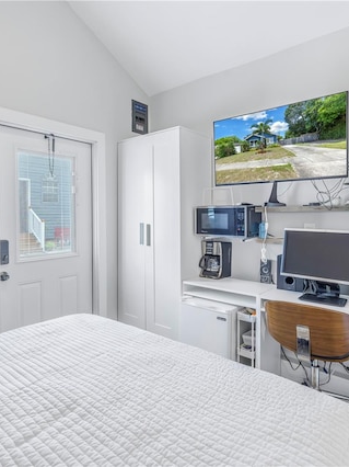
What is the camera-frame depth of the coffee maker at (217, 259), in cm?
296.9
